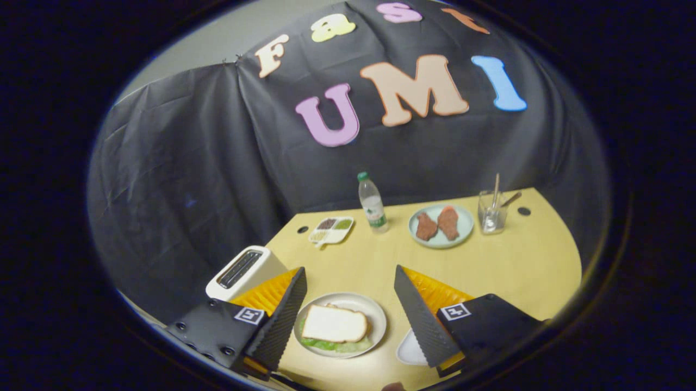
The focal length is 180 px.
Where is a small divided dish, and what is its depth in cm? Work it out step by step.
Position in the image: (331, 229)
Edges: (308, 236), (353, 225)
Apparent span = sqrt((353 - 308)**2 + (236 - 225)**2) = 46 px
True span ~ 17.9 cm
Depth = focal length * true span / apparent span = 180 * 17.9 / 46 = 70.0 cm
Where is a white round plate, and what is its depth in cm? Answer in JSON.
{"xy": [375, 321], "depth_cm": 27.7}
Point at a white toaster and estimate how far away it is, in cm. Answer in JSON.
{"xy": [246, 272], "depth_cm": 32.3}
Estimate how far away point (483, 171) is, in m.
0.546
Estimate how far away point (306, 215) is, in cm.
89.2
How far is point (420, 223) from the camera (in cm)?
54.0
